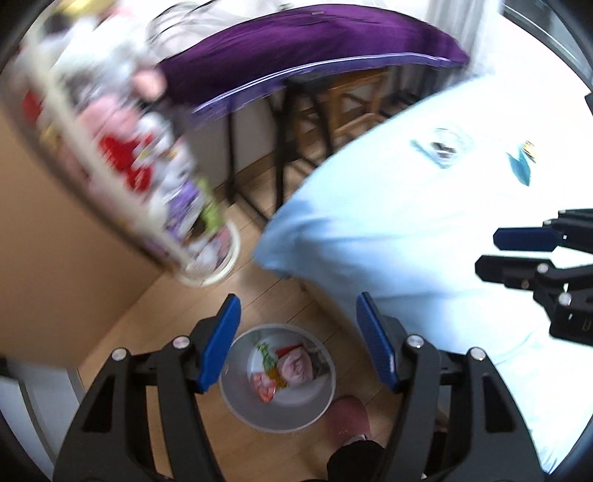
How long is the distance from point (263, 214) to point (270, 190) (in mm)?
216

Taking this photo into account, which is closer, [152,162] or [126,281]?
[152,162]

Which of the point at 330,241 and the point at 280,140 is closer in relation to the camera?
the point at 330,241

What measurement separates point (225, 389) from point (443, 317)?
408 mm

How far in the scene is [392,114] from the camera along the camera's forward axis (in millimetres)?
1146

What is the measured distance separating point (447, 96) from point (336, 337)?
79.2cm

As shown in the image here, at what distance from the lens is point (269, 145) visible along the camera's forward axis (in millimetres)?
914

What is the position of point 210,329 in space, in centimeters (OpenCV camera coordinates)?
(-3.5, 3.6, 8.2)

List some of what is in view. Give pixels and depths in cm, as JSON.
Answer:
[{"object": "bin", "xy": [237, 399], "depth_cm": 39.7}, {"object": "desk", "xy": [389, 237], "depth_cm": 25.5}, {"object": "trash", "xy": [284, 369], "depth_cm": 56.3}]

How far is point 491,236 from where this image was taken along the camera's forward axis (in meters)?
0.239

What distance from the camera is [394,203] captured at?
0.897 ft

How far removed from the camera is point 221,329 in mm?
86

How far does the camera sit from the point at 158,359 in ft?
0.198

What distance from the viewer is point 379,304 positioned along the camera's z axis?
0.811 ft

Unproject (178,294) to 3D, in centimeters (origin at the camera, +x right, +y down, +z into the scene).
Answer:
(-44.3, 19.8, 74.7)

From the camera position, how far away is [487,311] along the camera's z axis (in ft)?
0.639

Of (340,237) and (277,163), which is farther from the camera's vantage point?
(277,163)

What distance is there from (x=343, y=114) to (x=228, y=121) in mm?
620
